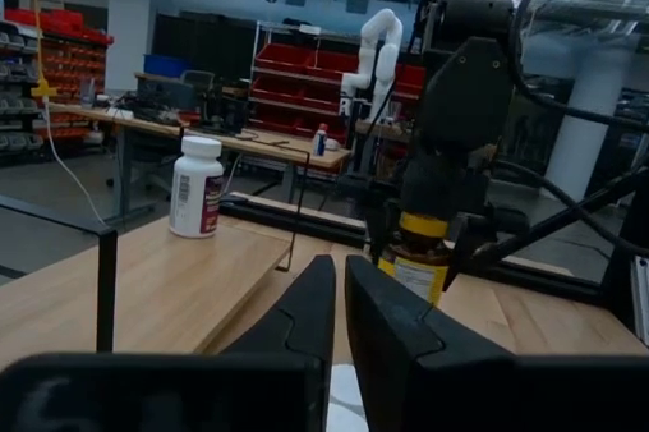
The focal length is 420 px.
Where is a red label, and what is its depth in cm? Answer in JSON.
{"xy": [215, 180], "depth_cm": 54.4}
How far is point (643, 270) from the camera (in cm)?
63.9
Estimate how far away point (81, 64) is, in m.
4.154
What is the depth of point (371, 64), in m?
2.660
